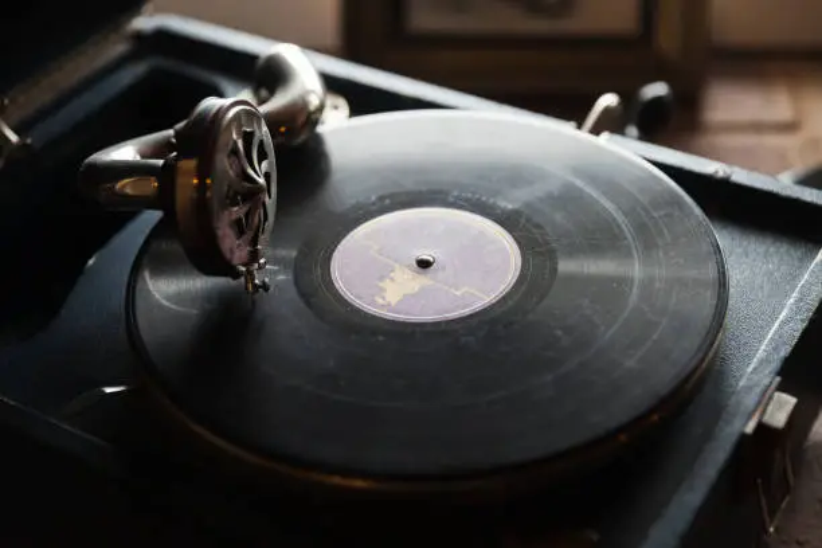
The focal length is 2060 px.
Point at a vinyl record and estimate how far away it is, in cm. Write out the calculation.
Pixel: (442, 305)
Endpoints: (140, 349), (720, 265)
Size in the image = √((720 - 140)² + (349 - 265)²) = 586 px
Real size ≈ 24.1 cm
Depth = focal length × real size / size in the image = 2060 × 24.1 / 586 = 84.7 cm
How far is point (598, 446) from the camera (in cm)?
78.5
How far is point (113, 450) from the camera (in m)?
0.808
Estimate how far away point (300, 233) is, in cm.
89.9
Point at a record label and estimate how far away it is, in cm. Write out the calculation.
Pixel: (426, 265)
Endpoints: (332, 270), (521, 259)
Size in the image = √((521 - 332)² + (270 - 259)²) = 189 px
Real size ≈ 8.1 cm
Depth = focal length × real size / size in the image = 2060 × 8.1 / 189 = 88.3 cm
